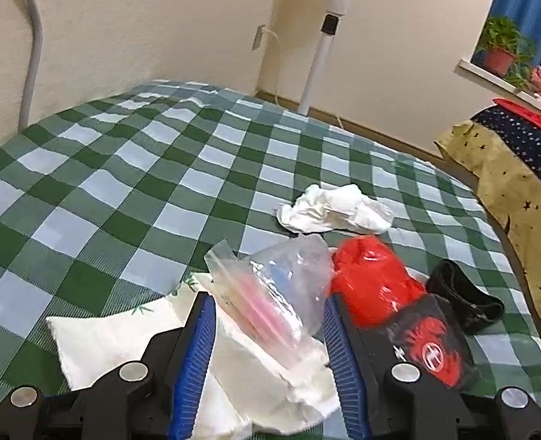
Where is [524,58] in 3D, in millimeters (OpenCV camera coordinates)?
(1274, -798, 1425)

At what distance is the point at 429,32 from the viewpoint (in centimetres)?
123.5

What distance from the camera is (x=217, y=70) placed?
851 millimetres

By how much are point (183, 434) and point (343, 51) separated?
4.845 ft

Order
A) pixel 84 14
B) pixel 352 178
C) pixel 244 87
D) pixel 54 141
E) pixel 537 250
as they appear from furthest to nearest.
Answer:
pixel 244 87, pixel 537 250, pixel 352 178, pixel 84 14, pixel 54 141

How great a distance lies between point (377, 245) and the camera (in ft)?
0.81

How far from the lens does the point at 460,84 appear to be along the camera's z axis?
1.33 metres

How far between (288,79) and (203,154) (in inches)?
47.39

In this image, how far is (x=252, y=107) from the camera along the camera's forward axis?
1.507 feet

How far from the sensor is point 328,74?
1.39 meters

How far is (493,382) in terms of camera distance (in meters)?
0.20

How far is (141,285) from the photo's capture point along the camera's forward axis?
19.6 centimetres

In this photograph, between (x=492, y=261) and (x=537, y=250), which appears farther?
(x=537, y=250)

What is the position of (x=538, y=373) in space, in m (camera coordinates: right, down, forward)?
(0.195, 0.114, 0.205)

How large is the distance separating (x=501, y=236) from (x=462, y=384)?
0.63 meters

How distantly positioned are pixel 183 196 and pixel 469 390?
0.800ft

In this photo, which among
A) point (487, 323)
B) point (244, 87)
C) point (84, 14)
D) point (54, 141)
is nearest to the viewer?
point (487, 323)

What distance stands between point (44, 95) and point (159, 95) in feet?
0.57

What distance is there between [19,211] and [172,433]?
0.20 metres

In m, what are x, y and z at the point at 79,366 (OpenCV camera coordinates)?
(-0.081, 0.062, 0.135)

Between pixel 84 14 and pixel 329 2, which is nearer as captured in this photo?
pixel 84 14

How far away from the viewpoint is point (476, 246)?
33.6 centimetres

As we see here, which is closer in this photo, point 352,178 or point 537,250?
point 352,178
